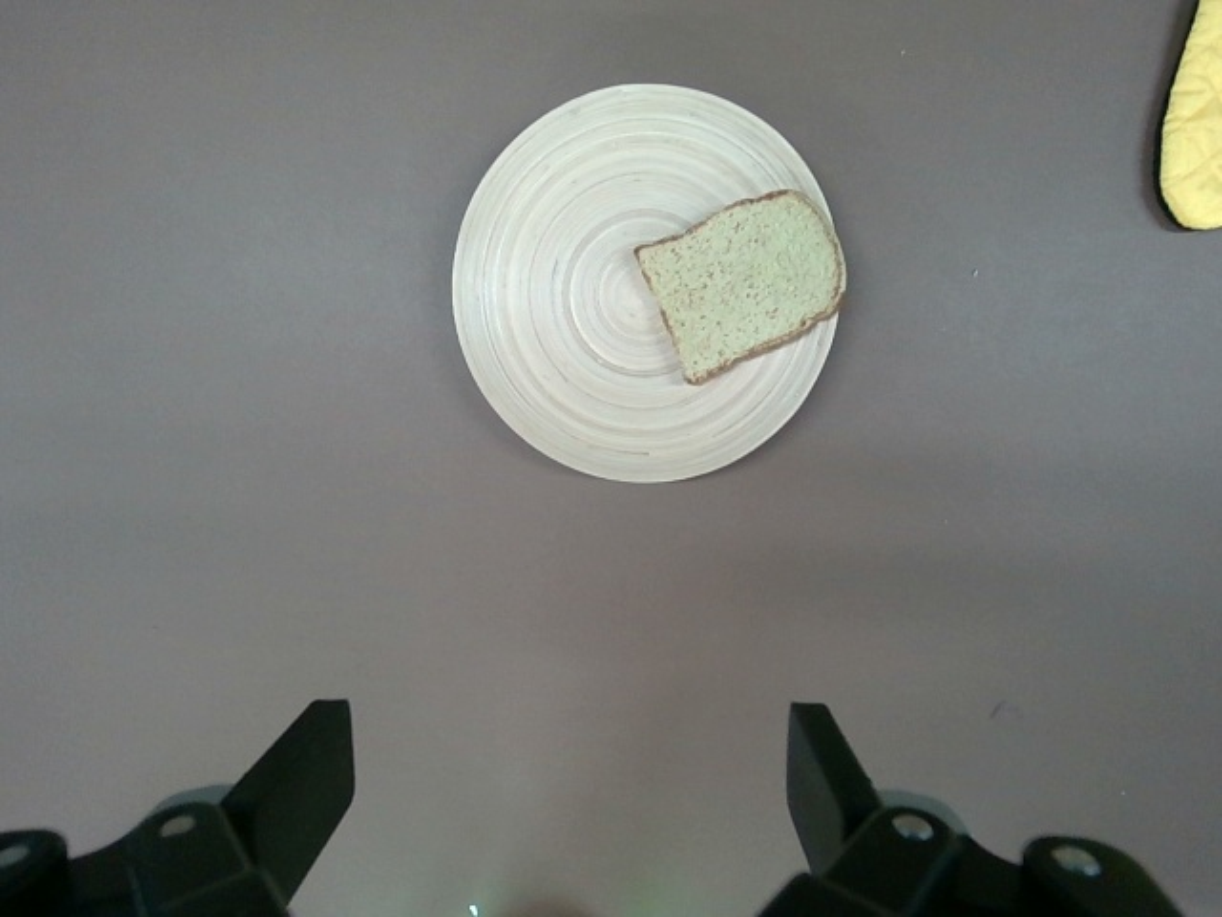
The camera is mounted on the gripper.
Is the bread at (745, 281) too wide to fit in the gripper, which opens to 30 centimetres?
nope
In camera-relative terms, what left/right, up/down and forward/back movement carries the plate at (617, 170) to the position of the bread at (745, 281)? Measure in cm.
right by 9.8 centimetres / down by 9.1 centimetres / back by 1.5 centimetres
